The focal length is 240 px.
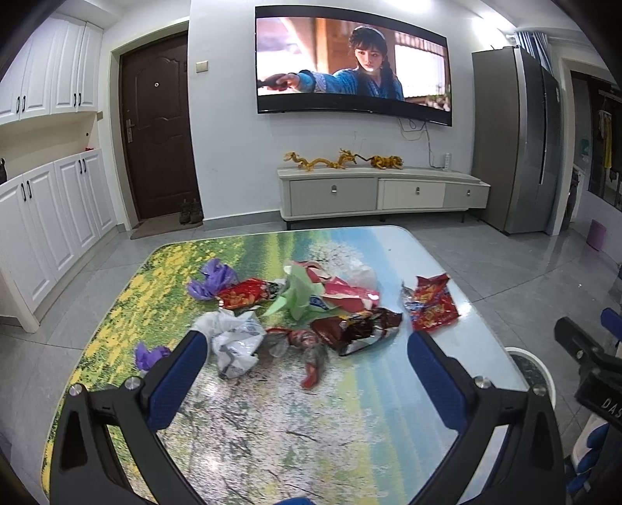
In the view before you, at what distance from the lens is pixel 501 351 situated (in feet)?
0.687

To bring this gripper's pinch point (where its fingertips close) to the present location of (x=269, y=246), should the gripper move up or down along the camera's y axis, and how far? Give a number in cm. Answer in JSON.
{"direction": "up", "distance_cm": 6.5}

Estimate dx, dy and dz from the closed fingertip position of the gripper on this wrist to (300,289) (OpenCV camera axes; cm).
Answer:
(-0.8, -0.3, 13.4)

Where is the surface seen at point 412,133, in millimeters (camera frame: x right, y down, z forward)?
(836, -1030, 1578)

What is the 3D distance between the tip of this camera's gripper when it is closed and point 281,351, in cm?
11.1

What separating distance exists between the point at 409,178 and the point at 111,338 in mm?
1730

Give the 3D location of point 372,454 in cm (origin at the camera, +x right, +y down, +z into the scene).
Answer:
(5.4, 16.0, 14.5)

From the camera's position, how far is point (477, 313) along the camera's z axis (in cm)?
27.1

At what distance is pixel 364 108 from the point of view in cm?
138.8

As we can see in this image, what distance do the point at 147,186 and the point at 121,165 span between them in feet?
1.304

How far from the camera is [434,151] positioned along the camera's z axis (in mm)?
1676

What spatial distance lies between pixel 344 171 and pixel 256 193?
65.6 cm

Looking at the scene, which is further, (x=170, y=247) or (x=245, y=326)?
(x=170, y=247)

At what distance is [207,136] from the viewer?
4.559 ft

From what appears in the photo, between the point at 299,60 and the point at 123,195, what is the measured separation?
79.95 inches

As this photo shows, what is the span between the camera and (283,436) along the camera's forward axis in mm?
165

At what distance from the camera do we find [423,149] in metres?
1.658

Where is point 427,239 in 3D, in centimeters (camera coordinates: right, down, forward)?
(82.3, -15.5, 148.8)

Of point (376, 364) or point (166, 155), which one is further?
point (166, 155)

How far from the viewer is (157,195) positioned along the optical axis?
2.064 metres

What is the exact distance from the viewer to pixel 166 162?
1.923 metres

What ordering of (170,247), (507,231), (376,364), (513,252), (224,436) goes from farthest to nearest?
(507,231)
(513,252)
(170,247)
(376,364)
(224,436)

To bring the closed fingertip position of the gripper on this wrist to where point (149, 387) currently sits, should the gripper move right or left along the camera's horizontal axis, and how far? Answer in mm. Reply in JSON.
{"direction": "left", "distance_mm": 54}

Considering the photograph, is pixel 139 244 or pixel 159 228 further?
pixel 159 228

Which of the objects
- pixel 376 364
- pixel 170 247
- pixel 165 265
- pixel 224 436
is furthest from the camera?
pixel 170 247

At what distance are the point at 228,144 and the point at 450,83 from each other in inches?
73.38

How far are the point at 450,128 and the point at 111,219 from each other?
3.343 meters
